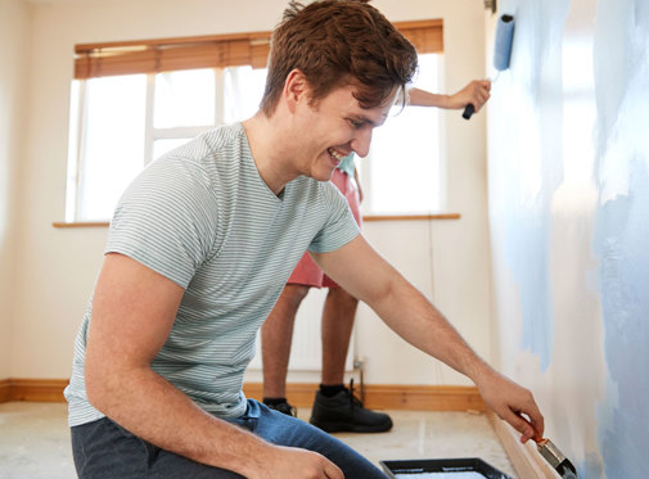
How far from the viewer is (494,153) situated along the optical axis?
8.00 feet

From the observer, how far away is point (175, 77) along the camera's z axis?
332 centimetres

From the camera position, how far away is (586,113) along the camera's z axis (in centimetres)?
95

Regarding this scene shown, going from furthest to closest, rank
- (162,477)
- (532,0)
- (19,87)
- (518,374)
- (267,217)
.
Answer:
(19,87) → (518,374) → (532,0) → (267,217) → (162,477)

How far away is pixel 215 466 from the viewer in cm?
81

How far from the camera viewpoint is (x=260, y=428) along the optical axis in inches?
43.9

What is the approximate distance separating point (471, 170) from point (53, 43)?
2.24 m

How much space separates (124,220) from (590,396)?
70 cm

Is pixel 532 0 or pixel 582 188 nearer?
pixel 582 188

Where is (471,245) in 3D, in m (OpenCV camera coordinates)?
(0.65, 0.03, 2.86)

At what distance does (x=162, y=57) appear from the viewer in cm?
329

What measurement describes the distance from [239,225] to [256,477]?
0.36m

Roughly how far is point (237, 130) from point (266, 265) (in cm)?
22

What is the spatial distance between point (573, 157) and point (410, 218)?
188cm

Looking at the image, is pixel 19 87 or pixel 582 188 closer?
pixel 582 188

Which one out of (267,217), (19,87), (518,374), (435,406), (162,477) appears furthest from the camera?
(19,87)

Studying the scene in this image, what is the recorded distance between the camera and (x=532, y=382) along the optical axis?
148 centimetres

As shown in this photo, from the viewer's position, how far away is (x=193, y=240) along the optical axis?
2.83 feet

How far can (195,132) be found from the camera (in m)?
3.25

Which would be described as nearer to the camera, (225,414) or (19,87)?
(225,414)

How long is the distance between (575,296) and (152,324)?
25.8 inches

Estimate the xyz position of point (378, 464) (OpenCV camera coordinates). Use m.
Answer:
(0.14, 0.60, 1.71)

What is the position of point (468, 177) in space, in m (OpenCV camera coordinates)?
(0.65, -0.28, 2.89)
